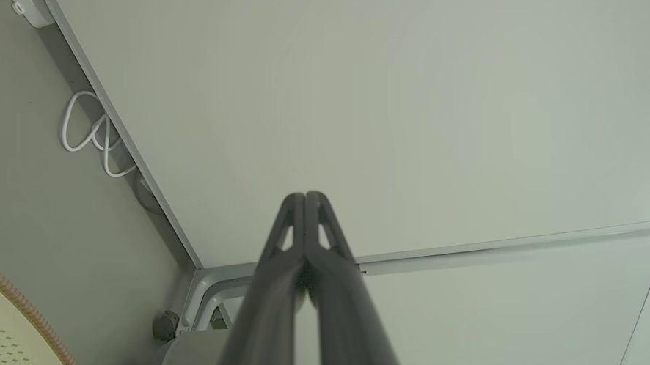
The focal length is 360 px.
What's the range from the camera to the surface at (580, 162)? Reply in plain English.
=> It's about 0.742 m away.
What's the camera's distance to the surface at (578, 166)? Reply in plain English.
=> Maybe 0.748 m.
Tell me which of the surface at (297, 113) and the surface at (353, 4) is more distant from the lens. Reply in plain English.
=> The surface at (297, 113) is further away.
I need the actual distance from the surface at (578, 166) to the surface at (482, 133), not the on-screen one. Reply in plain English.
=> Around 0.229 m.
Guess how far the surface at (482, 133) is from the lens. Reply in plain English.
=> That's 0.711 m.
What is the depth value of the surface at (64, 105)? Reply in plain English.
=> It's about 0.666 m away.
